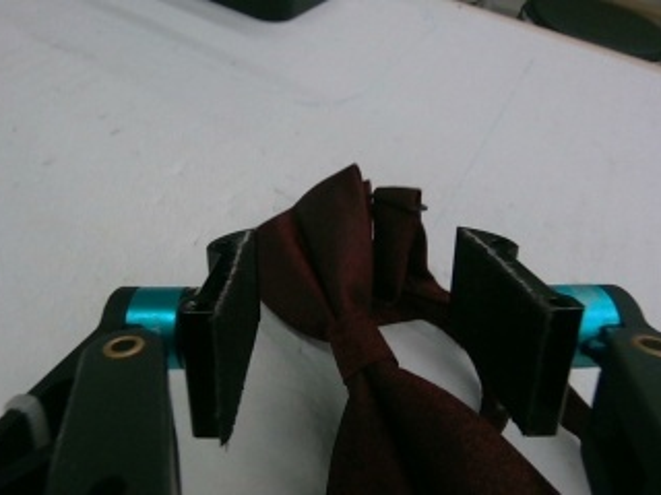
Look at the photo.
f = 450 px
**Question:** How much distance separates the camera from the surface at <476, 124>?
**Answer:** 24.9 centimetres.

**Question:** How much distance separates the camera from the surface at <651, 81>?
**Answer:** 30.4 centimetres.

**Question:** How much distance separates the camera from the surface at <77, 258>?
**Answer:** 16.0 centimetres.

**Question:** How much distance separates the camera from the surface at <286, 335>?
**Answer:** 15.2 centimetres.

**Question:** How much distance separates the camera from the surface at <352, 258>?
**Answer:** 14.8 centimetres.

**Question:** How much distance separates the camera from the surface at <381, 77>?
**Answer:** 26.9 centimetres.

